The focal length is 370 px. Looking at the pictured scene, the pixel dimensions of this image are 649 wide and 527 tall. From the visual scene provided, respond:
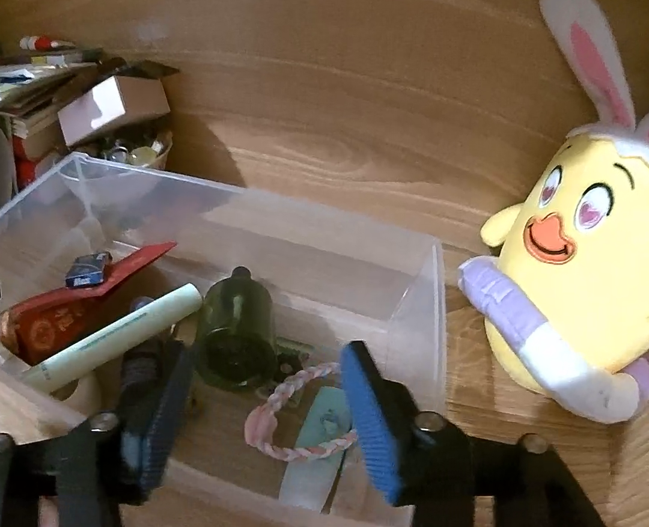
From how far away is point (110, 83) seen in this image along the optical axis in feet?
0.734

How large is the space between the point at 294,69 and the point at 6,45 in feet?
1.195

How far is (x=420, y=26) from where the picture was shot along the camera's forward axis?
0.223 meters

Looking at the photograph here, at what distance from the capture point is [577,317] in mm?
163

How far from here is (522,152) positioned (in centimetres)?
26.3

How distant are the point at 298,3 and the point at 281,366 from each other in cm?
25.1

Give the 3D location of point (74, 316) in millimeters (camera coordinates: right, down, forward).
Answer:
(-135, 30, 169)

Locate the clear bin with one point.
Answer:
[420,281]

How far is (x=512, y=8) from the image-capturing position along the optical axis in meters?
0.194

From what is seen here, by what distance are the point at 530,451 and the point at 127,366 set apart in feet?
0.593

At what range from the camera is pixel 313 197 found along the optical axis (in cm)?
33.4

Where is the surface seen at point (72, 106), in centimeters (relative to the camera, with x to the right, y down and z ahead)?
(-20.1, -13.1, 23.2)

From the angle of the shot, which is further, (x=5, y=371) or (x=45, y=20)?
(x=45, y=20)

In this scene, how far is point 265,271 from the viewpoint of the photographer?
0.253m

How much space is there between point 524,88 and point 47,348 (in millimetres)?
357

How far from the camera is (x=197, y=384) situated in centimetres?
19.7

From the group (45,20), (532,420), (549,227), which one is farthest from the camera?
(45,20)

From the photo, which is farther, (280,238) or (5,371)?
(280,238)
